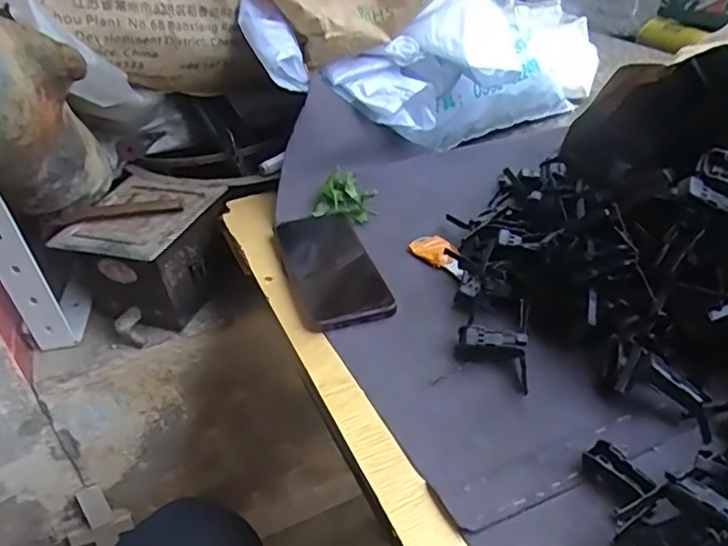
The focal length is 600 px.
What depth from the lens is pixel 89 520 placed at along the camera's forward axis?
71.5 centimetres

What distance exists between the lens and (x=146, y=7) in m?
0.59

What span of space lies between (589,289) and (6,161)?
0.46m

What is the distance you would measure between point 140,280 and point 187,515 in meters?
0.25

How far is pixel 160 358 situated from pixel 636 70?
21.51 inches

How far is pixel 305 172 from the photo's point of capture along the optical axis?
0.69m

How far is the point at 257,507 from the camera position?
2.782 ft

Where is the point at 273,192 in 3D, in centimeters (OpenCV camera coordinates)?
(-10.2, -9.1, 67.9)

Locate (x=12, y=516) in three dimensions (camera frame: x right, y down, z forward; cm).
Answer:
(-38.9, 26.9, 66.7)

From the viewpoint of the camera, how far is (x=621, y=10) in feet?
4.62

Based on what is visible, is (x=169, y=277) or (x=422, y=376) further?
(x=169, y=277)

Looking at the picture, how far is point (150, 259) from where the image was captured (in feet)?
1.90

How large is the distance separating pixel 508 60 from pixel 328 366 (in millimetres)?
571

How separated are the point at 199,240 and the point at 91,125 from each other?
0.18 metres

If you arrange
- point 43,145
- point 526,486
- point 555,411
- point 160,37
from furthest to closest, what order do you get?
point 160,37 > point 43,145 > point 555,411 > point 526,486

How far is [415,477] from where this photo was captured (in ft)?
1.25

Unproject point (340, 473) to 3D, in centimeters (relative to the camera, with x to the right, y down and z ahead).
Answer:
(-3.5, 29.7, 89.0)

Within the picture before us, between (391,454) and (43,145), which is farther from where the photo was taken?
(43,145)

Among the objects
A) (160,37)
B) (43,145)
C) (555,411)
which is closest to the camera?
(555,411)

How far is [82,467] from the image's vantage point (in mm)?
674

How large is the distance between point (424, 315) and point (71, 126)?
0.36 meters

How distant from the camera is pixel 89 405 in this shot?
2.095ft

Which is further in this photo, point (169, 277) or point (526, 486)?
point (169, 277)
